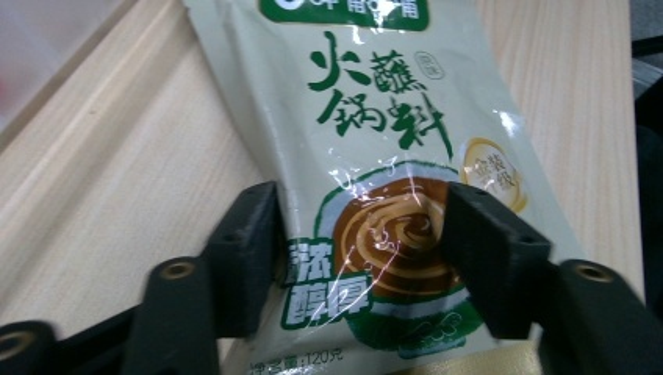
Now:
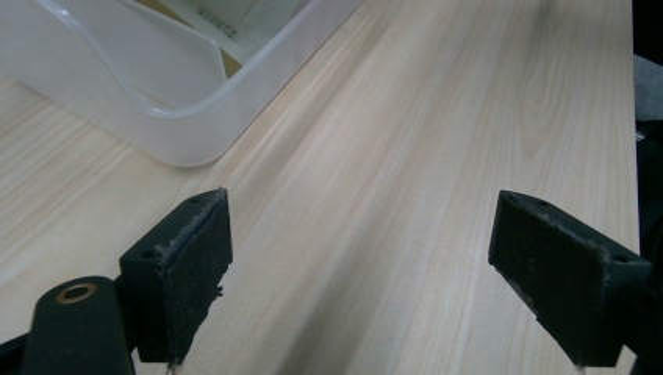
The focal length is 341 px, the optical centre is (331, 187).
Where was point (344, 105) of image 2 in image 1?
[95, 226]
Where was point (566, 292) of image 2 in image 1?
on the gripper
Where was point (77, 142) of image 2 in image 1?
out of view
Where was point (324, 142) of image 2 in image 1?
hidden
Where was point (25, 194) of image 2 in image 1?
out of view
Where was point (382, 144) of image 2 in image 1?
hidden
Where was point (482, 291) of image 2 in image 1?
out of view
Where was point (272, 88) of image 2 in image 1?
out of view
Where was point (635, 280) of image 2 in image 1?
on the gripper
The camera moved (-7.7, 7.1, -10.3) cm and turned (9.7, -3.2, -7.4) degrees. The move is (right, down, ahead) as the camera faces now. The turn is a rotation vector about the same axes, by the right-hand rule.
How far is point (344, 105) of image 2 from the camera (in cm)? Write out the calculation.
In image 1: (95, 226)
Lens distortion: small
Without the rotation = (95, 226) rotated by (-9.7, 3.2, 7.4) degrees = (110, 254)
Shift in x = 110 - 344 = -234 px
Pixels from centre = 110 - 331 = -221 px
Depth = (focal length * move right - pixels from centre * move ahead) / shift = (341 * (-7.7) - (-221) * (-10.3)) / (-234) = (-2625.7 - 2276.3) / (-234) = -4902 / (-234) = 20.9 cm
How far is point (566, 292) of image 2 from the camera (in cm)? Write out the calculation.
In image 1: it moves with the camera, so can't triangulate
Estimated depth ~ 6.9 cm
